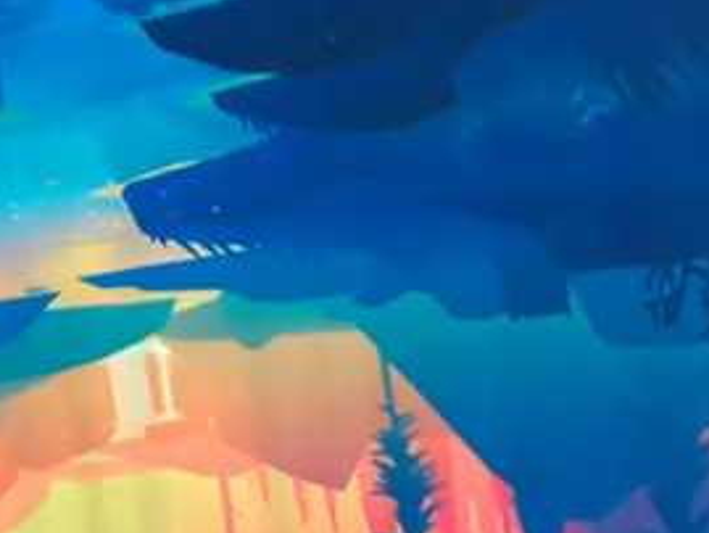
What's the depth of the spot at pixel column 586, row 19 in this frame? 39.7 cm
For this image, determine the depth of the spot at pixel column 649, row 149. 39.5 cm
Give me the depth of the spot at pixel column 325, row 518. 38.5 cm
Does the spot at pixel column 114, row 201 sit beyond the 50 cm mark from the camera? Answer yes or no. No
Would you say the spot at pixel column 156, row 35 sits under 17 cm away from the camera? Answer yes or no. No
